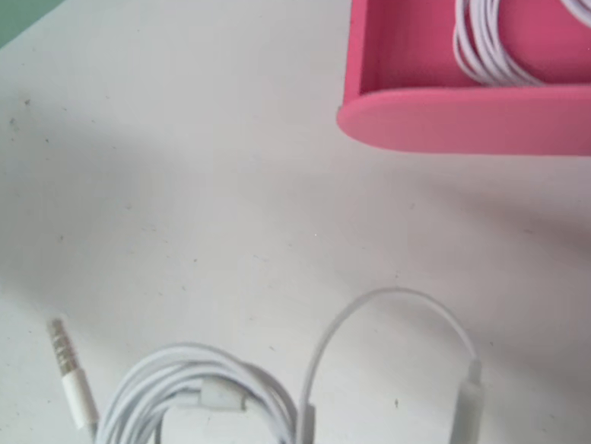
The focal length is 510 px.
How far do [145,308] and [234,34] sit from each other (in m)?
0.149

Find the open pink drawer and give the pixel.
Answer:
(503, 127)

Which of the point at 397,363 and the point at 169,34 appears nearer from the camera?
the point at 397,363

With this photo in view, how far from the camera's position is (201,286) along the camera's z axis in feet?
0.832

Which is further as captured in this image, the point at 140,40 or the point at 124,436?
the point at 140,40

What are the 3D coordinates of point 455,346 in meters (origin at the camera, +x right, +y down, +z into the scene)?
(0.065, 0.046, 0.212)

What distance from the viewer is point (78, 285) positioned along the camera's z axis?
27.6cm

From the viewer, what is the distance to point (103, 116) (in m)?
0.303

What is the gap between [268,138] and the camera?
0.263 m

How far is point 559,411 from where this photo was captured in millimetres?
196

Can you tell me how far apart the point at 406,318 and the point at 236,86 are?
0.146 meters

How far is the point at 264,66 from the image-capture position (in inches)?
10.84

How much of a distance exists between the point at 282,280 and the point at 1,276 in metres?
0.172

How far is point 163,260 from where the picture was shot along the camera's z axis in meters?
0.264

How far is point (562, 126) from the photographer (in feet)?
0.458

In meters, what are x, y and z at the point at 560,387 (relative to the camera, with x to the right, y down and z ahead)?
(0.099, 0.057, 0.197)

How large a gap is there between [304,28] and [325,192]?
0.090 m

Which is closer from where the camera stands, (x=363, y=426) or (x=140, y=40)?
(x=363, y=426)
